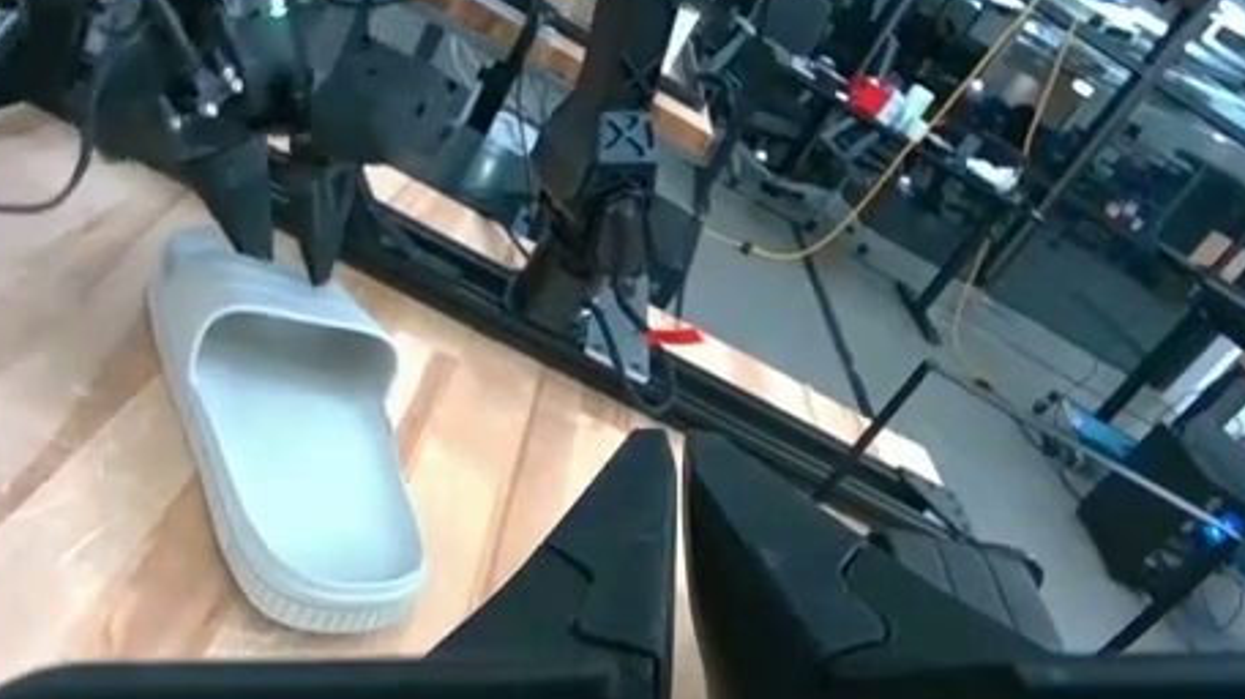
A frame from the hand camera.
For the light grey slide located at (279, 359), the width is 9.7 cm.
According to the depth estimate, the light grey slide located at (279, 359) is 42.0 cm from the camera.
